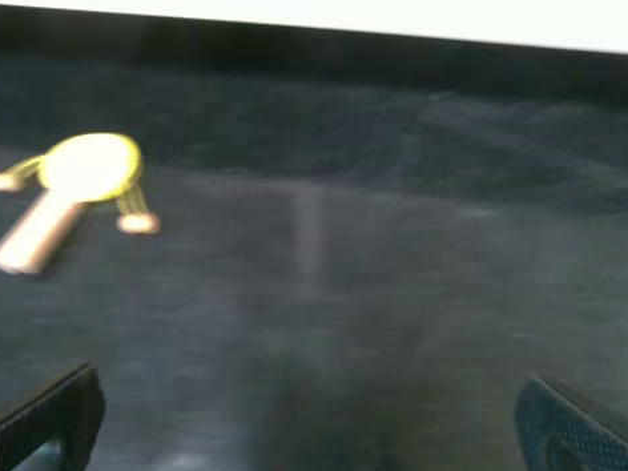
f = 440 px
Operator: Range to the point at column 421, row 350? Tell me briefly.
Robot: About 22.4 centimeters.
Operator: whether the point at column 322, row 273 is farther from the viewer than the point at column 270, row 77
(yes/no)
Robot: No
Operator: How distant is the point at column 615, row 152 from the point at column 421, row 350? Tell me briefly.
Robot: That's roughly 18.7 centimeters.
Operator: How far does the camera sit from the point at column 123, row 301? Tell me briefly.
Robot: I'd say 24.0 centimeters.
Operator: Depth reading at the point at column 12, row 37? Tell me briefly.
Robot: 34.9 centimeters.
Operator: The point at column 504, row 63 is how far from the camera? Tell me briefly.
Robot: Approximately 31.9 centimeters.
